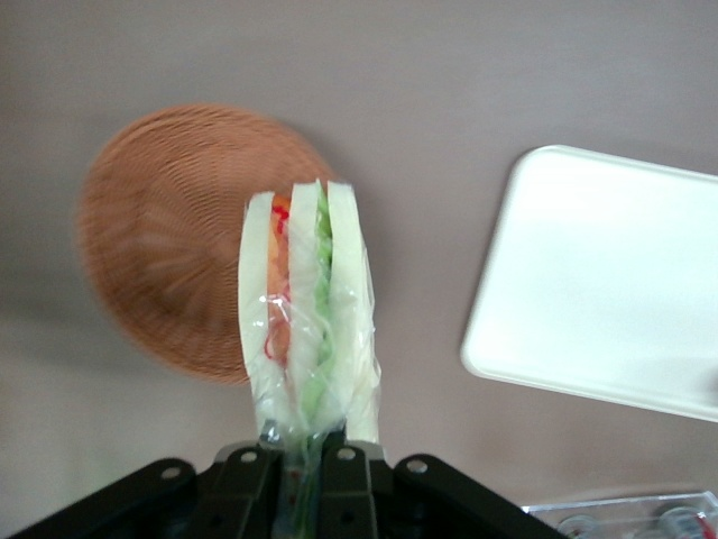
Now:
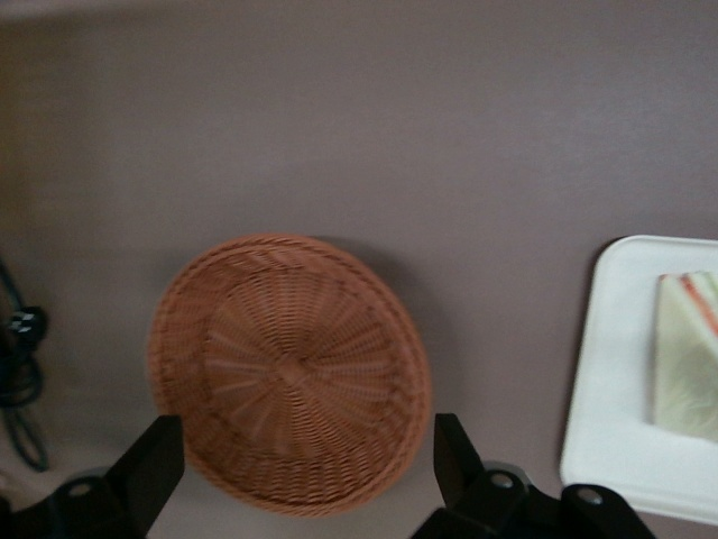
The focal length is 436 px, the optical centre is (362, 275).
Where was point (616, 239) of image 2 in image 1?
[534, 148]
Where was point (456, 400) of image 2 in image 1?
[380, 289]
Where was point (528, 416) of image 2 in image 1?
[441, 302]
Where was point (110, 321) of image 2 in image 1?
[27, 190]
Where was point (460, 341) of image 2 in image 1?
[389, 232]
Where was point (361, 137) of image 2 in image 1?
[311, 16]
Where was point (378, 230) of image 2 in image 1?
[321, 117]
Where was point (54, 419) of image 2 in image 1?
out of view
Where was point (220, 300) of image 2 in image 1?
[154, 174]
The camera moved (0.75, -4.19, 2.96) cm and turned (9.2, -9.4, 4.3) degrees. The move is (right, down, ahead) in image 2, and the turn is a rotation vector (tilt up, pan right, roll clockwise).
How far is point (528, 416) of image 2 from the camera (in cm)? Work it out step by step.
Same point in image 1: (441, 302)
Lens distortion: small
Corrected for the turn = (441, 302) rotated by (-9.2, 9.4, -4.3) degrees = (525, 367)
Disparity in y = 367 - 416 = -49 px
Pixels from centre = 367 - 275 = 92 px
Depth = (focal length × move down - pixels from centre × move ahead) / disparity = (436 × (-4.19) - 92 × 2.96) / (-49) = (-1826.84 - 272.32) / (-49) = -2099.16 / (-49) = 42.8 cm
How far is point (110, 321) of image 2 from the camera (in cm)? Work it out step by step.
Same point in image 1: (27, 190)
Lens distortion: small
Corrected for the turn = (27, 190) rotated by (-9.2, 9.4, -4.3) degrees = (130, 286)
Disparity in y = 286 - 321 = -35 px
Pixels from centre = 286 - 275 = 11 px
Depth = (focal length × move down - pixels from centre × move ahead) / disparity = (436 × (-4.19) - 11 × 2.96) / (-35) = (-1826.84 - 32.56) / (-35) = -1859.4 / (-35) = 53.1 cm
